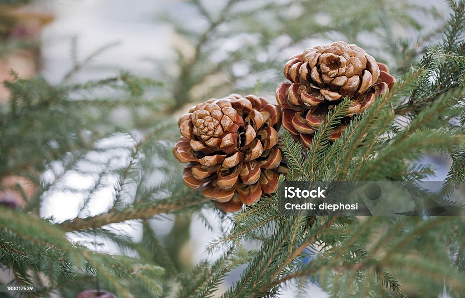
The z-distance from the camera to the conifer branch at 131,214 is 33 centimetres.
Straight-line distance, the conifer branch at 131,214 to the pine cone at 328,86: 17 centimetres.
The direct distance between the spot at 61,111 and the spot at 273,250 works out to 28 centimetres.
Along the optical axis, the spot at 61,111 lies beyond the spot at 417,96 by 16 centimetres.
